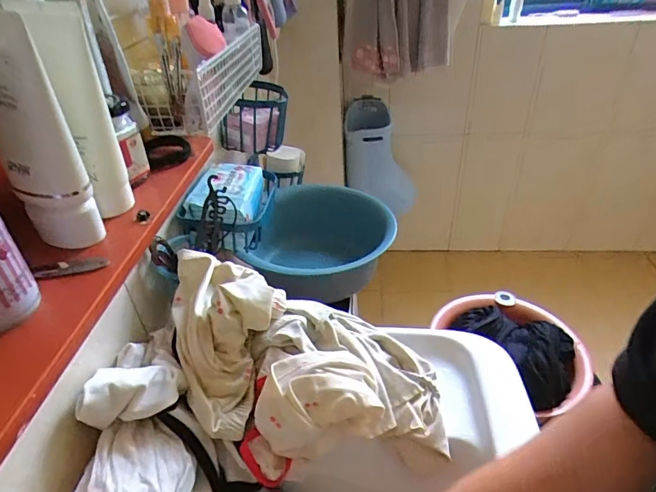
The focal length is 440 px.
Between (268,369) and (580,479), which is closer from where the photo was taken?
(580,479)

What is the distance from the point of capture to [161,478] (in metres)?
0.406

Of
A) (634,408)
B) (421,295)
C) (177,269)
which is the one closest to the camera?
(634,408)

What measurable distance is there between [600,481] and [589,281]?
1.885m

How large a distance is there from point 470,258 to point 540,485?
175.6cm

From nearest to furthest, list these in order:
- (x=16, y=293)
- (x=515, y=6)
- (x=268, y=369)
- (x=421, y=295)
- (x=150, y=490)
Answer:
(x=16, y=293) < (x=150, y=490) < (x=268, y=369) < (x=515, y=6) < (x=421, y=295)

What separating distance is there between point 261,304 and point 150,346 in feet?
0.553

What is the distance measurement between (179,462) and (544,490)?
12.72 inches

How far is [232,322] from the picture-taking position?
1.507 ft

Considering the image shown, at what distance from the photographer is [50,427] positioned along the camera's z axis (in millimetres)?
392

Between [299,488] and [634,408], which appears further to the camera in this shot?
[299,488]

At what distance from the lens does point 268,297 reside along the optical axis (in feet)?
1.563

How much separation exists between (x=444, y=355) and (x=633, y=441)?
0.252 meters

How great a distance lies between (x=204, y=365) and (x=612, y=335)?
6.406ft

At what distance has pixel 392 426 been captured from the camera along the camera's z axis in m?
0.478

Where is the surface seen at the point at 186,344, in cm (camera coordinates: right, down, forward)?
(-15.3, 10.6, 47.4)

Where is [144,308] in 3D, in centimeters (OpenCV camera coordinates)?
(-22.9, 7.8, 54.9)

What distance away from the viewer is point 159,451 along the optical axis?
0.424m

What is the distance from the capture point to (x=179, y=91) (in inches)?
18.43

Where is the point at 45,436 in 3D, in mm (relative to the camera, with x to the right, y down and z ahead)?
(-249, 169, 387)

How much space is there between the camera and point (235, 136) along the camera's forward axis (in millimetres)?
846

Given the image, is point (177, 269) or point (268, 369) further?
point (177, 269)

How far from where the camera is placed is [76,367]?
43.0 cm
